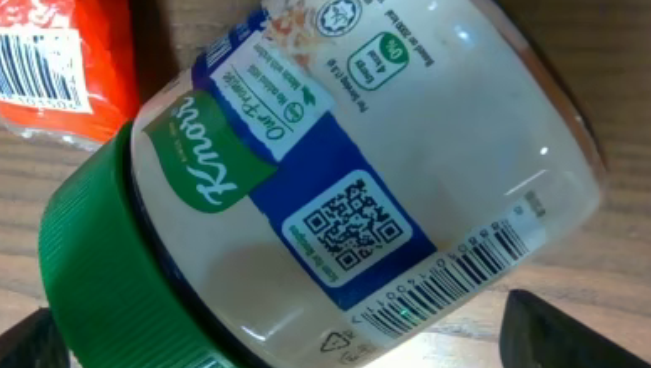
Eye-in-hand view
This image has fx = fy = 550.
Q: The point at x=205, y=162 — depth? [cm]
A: 7.9 cm.
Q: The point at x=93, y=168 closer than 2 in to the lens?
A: no
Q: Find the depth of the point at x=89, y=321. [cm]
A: Roughly 8.5 cm from the viewpoint.
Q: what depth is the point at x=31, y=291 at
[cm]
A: I'd estimate 15.9 cm.
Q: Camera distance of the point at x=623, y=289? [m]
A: About 0.146 m.
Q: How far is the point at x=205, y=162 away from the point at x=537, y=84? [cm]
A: approx 4.7 cm
